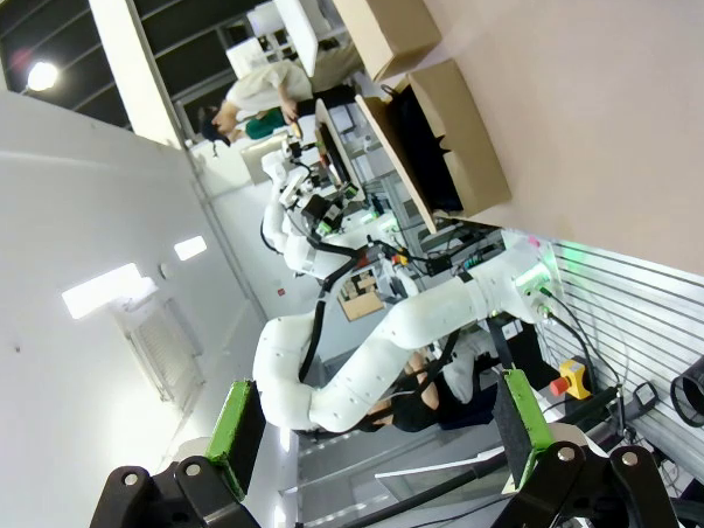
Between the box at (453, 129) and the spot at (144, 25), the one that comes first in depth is the box at (453, 129).
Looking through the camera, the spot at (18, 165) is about 2.1 meters away.
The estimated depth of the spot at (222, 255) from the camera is 5.6 meters.
